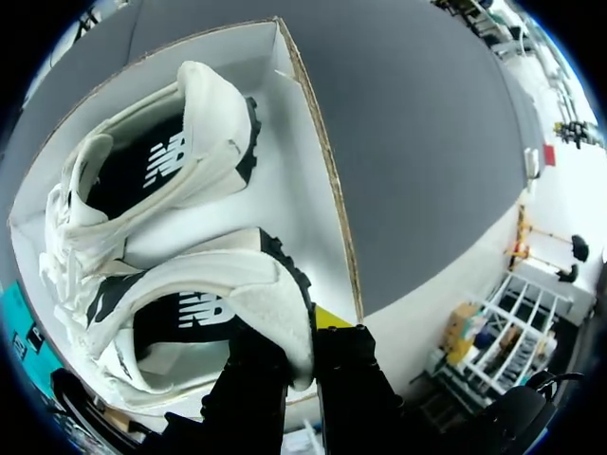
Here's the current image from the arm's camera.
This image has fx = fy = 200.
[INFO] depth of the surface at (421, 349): 71 inches
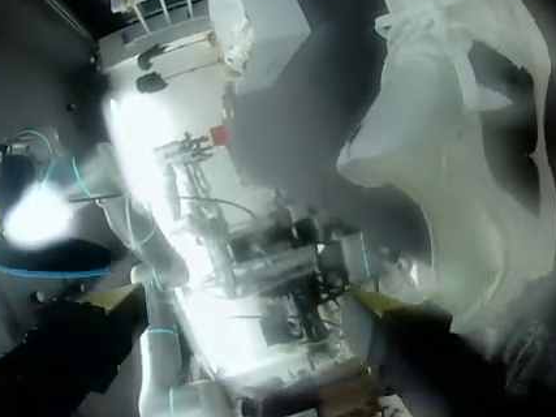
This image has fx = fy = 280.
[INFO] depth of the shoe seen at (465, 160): 5 inches
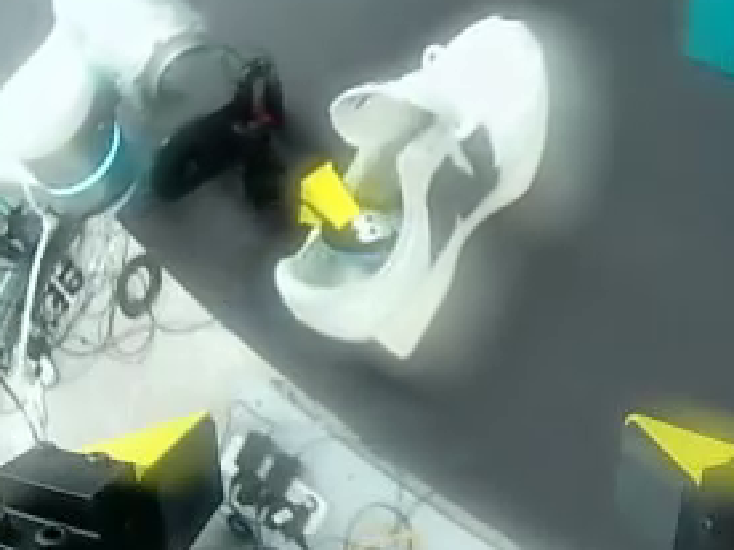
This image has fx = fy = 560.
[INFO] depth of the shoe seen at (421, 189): 13 inches
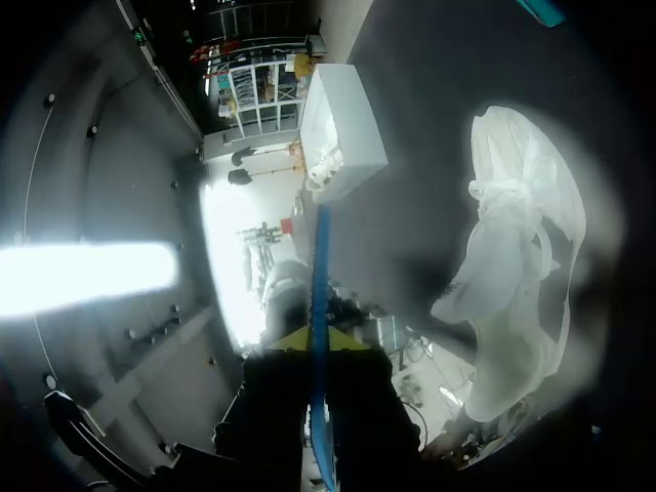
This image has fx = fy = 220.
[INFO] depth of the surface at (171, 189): 128 inches
